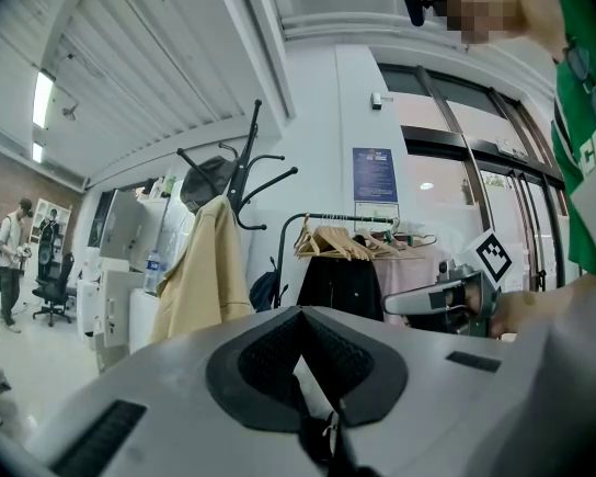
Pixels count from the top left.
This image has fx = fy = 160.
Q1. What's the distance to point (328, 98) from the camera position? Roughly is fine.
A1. 132 centimetres.

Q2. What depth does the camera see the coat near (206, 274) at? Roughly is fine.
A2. 25 centimetres.

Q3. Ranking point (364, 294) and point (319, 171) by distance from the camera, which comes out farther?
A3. Point (319, 171).

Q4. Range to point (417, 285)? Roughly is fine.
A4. 71 centimetres.

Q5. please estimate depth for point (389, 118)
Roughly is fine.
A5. 113 centimetres.

